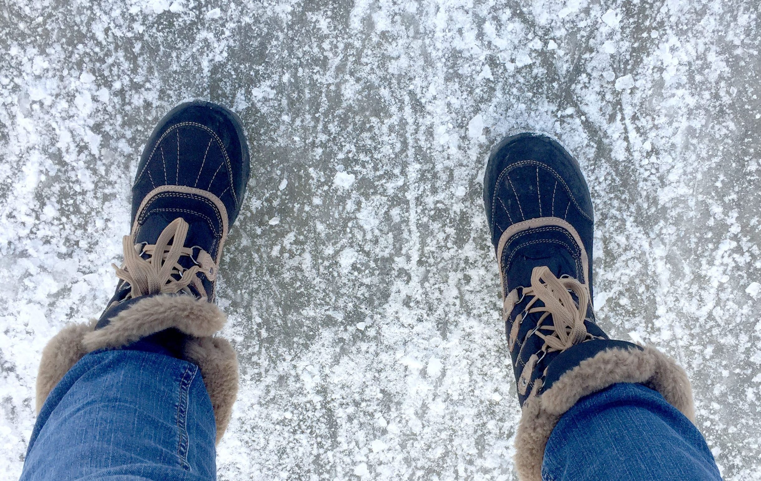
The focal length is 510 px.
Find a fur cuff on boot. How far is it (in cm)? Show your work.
Position in the image: (142, 327)
Opposite edges: (49, 342), (234, 352)
Span in pixels = sqrt((234 - 49)^2 + (352 - 342)^2) = 185 px
True span ≈ 16.0 cm
Depth = focal length * true span / span in pixels = 510 * 16.0 / 185 = 44.1 cm
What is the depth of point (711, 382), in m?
0.583
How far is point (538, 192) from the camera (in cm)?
56.7
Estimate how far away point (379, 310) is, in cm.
58.8
